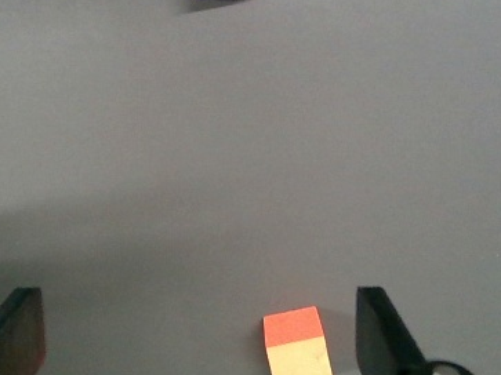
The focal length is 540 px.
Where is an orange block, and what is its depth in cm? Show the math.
Position in the image: (296, 346)
Edges: (268, 360), (326, 347)
Size in pixels = √((326 - 268)² + (360 - 347)²) = 59 px
Physical size ≈ 6.0 cm
Depth = focal length × physical size / size in pixels = 540 × 6.0 / 59 = 54.9 cm
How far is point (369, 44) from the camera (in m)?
0.55
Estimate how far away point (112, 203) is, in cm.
57.9
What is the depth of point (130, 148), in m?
0.57
